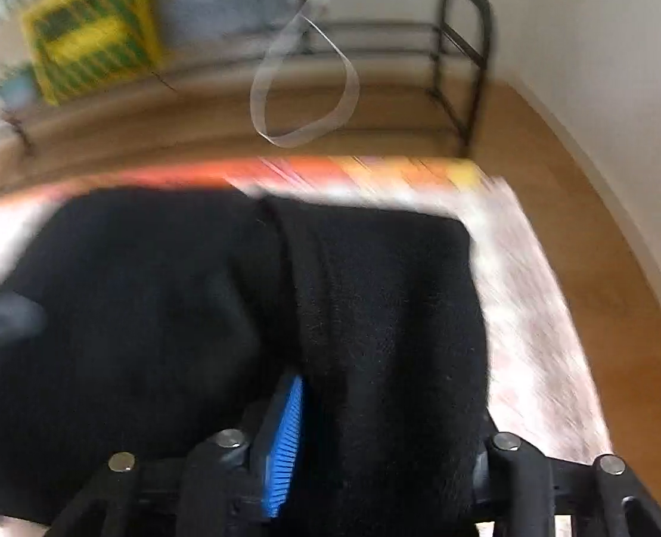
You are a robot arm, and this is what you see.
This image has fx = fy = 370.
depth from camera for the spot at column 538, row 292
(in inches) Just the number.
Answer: 7.8
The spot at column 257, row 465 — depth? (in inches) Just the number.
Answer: 2.7
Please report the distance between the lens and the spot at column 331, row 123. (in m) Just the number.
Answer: 0.874
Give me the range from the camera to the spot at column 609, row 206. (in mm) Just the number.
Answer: 730
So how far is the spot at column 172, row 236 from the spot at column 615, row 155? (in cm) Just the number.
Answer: 98.4
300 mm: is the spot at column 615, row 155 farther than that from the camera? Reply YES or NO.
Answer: YES
